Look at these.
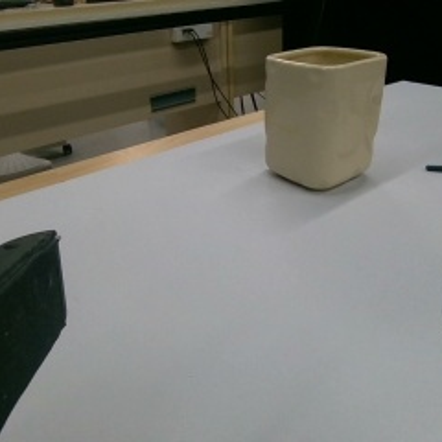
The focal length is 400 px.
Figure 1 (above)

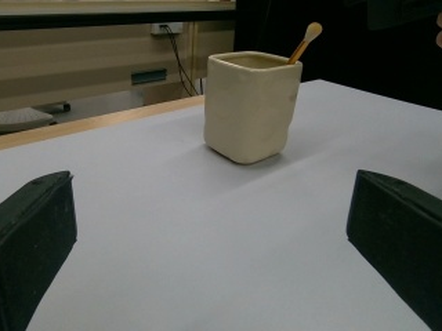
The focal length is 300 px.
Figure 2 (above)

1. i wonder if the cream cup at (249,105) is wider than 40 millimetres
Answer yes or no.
yes
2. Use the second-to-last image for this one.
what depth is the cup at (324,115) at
315 millimetres
